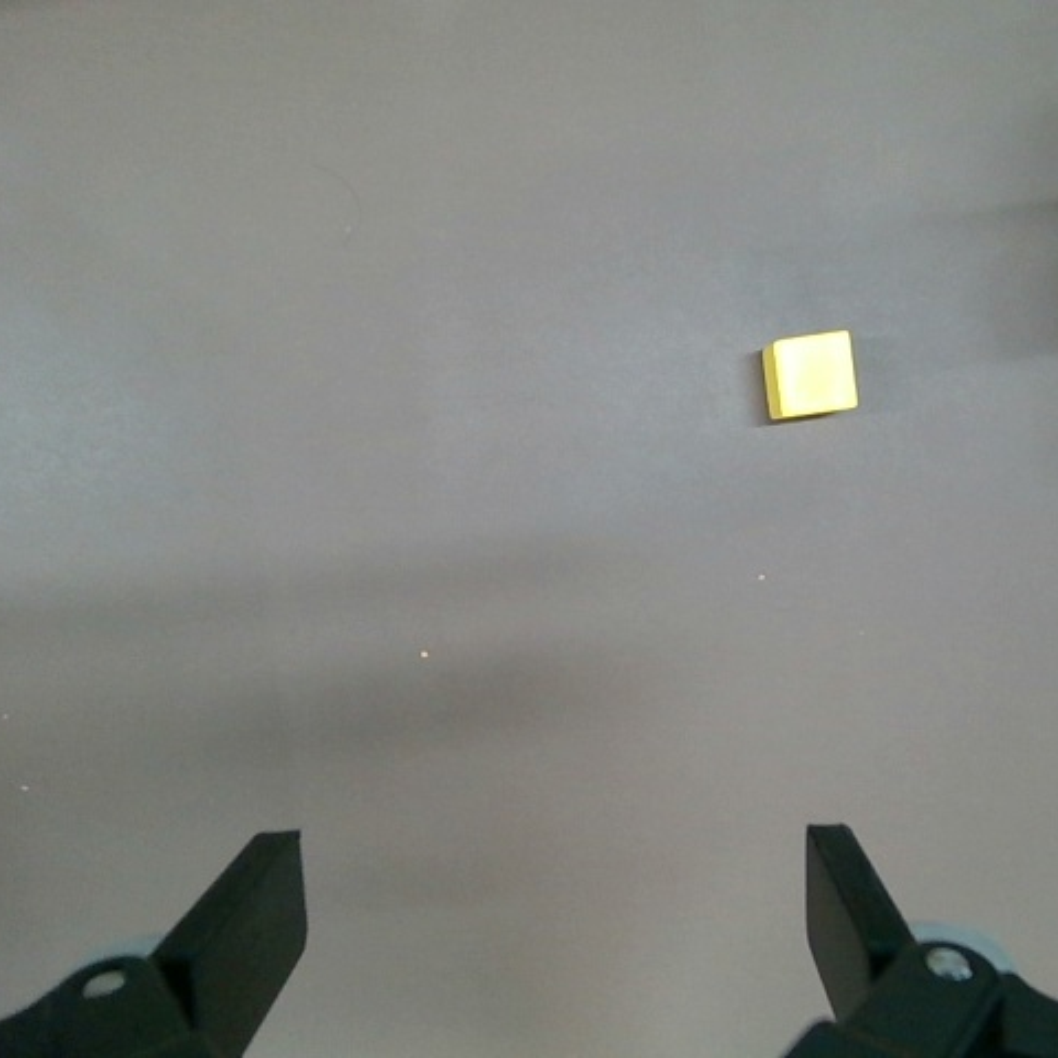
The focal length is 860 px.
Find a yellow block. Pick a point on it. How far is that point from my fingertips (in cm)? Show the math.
Where the fingertips would meet: at (555, 843), depth ≈ 16.4 cm
Yellow block: at (810, 373), depth ≈ 54.3 cm
Forward = object depth - fingertip depth = 54.3 - 16.4 = 37.9 cm
Right of the fingertips ≈ 13.7 cm
Down from the fingertips ≈ -16.1 cm
Straight-line distance = √(forward² + right² + down²) = √(37.9² + 13.7² + (-16.1)²) = 43.4 cm
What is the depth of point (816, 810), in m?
0.617
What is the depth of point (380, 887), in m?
0.625
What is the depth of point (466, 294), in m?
0.582
